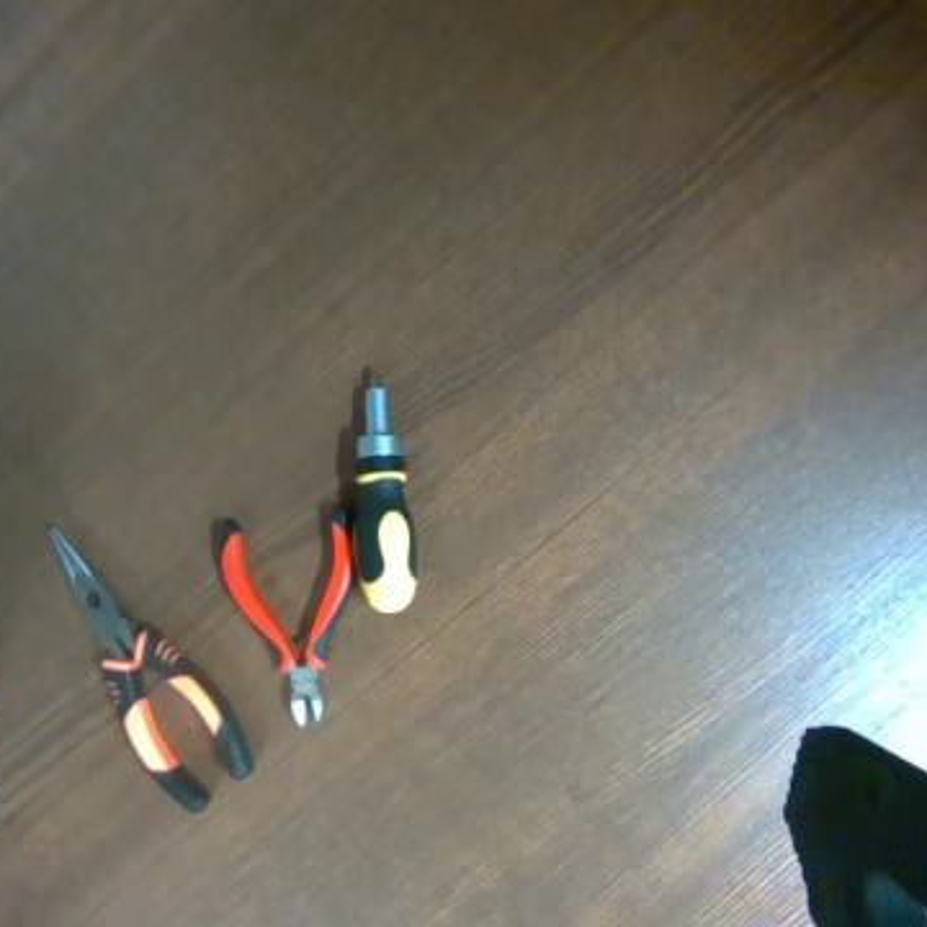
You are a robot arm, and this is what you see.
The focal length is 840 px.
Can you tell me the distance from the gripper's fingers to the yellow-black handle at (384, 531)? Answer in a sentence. The yellow-black handle at (384, 531) lies roughly 30.6 cm from the fingertips.
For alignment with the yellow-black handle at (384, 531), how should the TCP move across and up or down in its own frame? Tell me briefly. Shift 0.3 cm to the left and 12.6 cm down.
